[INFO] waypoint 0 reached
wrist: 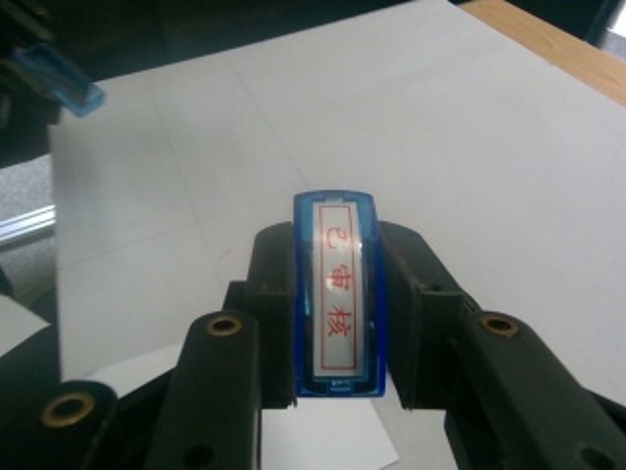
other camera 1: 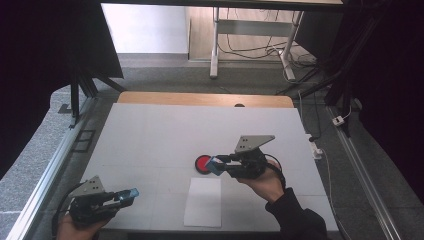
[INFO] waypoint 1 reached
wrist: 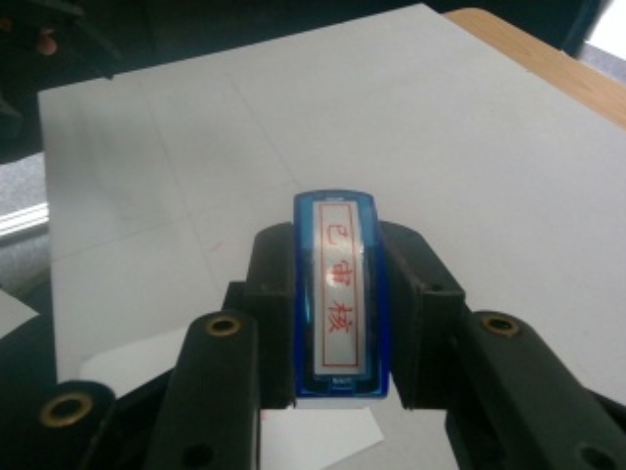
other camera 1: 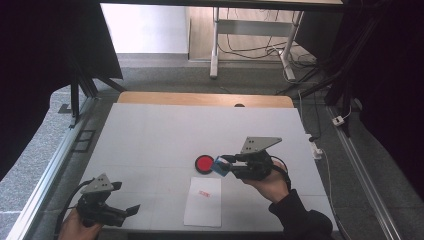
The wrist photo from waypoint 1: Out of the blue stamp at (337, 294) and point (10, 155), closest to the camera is the blue stamp at (337, 294).
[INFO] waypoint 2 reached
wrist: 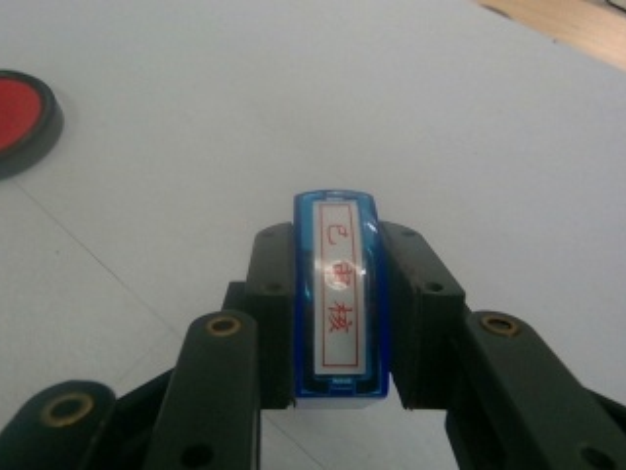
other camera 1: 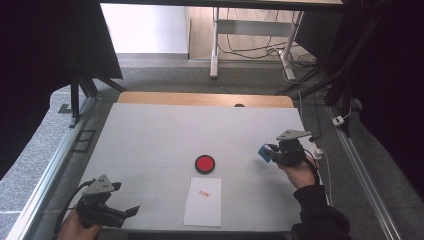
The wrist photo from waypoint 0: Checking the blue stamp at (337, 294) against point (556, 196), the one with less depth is the blue stamp at (337, 294).
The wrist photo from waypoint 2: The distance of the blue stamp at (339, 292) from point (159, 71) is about 21.9 cm.
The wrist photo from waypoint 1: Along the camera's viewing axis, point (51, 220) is 33.4 cm out.
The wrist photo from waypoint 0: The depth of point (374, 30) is 50.4 cm.
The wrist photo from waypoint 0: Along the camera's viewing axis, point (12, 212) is 133.0 cm out.
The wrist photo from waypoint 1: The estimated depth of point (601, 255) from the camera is 30.6 cm.
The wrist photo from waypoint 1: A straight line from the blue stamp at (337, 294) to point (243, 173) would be 29.5 cm long.
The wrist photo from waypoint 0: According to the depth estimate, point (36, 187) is 139.5 cm from the camera.
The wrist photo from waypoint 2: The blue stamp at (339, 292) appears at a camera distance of 8.6 cm.
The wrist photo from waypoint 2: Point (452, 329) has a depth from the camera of 7.5 cm.
